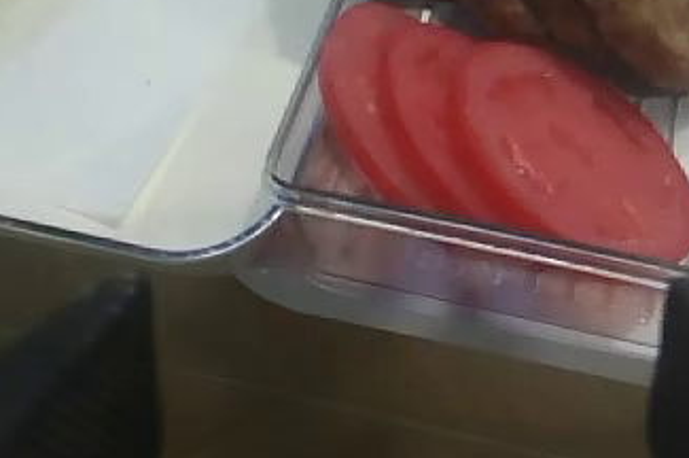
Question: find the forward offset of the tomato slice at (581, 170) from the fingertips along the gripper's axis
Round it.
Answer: 15 centimeters

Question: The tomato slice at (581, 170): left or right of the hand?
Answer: Right

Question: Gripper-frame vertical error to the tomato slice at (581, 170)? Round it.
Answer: 4 centimeters down

